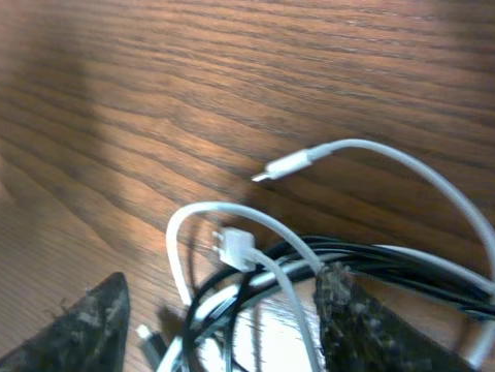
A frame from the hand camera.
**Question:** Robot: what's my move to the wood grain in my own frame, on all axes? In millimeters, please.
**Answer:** left by 70 millimetres, up by 30 millimetres, forward by 113 millimetres

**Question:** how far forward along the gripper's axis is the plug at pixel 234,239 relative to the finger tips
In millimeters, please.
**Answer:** 50 millimetres

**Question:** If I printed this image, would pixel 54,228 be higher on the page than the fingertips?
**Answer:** yes

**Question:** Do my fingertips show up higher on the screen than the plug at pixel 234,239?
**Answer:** no

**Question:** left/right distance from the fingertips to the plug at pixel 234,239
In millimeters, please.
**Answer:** right by 8 millimetres

